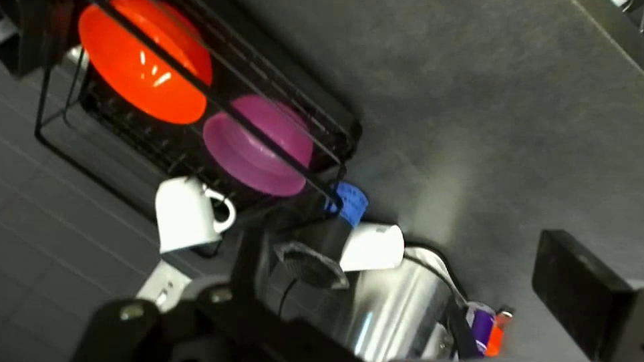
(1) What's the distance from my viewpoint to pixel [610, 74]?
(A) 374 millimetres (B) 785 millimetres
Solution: A
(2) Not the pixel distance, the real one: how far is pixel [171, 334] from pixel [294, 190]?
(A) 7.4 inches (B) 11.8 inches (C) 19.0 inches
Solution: C
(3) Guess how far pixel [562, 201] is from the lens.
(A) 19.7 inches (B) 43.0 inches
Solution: A
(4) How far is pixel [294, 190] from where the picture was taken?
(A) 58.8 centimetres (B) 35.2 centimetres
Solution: A
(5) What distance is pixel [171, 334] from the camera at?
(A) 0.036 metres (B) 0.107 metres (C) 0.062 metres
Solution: B
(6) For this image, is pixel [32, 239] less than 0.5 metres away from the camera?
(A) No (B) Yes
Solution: A
